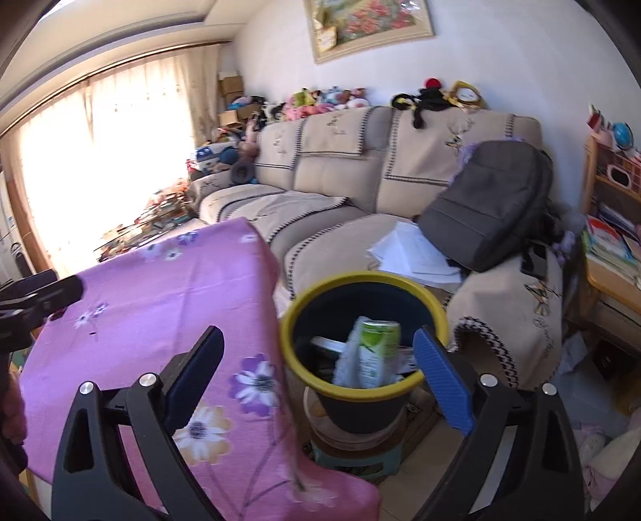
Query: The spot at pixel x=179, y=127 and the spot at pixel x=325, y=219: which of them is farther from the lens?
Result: the spot at pixel x=179, y=127
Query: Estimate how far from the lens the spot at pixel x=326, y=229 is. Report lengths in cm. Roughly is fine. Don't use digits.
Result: one hundred two centimetres
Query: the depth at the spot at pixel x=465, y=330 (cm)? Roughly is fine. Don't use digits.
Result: thirty-six centimetres
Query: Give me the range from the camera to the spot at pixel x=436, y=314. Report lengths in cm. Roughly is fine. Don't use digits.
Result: thirty-one centimetres
